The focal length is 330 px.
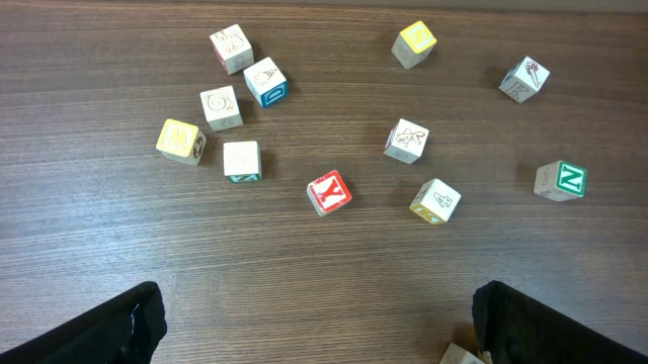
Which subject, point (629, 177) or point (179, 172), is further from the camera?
point (629, 177)

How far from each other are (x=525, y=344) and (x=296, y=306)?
0.797 feet

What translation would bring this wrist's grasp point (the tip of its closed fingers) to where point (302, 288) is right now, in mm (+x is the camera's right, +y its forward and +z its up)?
(-20, 205, -63)

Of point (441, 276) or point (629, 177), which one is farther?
point (629, 177)

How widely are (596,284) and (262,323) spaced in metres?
0.33

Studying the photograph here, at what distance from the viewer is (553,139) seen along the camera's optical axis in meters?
0.36

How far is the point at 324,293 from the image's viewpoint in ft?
0.99

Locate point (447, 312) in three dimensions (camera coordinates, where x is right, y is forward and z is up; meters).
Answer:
(0.114, 0.307, -0.122)

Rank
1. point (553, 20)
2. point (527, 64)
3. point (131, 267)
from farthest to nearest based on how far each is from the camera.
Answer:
1. point (553, 20)
2. point (527, 64)
3. point (131, 267)

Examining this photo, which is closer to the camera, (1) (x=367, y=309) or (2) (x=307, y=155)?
(1) (x=367, y=309)

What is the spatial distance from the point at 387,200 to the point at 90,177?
282mm

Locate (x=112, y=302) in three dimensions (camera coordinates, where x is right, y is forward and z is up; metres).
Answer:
(-0.050, 0.077, -0.028)

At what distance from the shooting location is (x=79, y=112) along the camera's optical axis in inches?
12.48

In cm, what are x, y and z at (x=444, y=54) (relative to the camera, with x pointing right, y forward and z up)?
(13.6, 37.0, 14.6)

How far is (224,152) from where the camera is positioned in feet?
0.95

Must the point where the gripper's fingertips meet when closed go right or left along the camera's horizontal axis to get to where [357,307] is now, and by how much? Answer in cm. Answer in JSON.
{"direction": "right", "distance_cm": 3.1}

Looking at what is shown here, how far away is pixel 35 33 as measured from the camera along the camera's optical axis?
33.1 centimetres

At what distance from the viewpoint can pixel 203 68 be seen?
0.34 metres

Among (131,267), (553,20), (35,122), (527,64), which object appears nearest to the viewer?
(131,267)

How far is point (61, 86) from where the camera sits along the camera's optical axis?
321 millimetres

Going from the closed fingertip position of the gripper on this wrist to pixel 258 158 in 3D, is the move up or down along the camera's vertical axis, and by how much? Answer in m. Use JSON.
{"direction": "up", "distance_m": 0.056}

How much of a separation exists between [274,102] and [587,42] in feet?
1.26

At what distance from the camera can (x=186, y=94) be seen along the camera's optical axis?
0.33 meters

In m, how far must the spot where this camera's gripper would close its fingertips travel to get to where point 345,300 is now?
0.22

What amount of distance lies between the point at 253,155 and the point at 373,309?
0.584 feet

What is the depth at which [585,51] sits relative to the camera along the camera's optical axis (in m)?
0.39
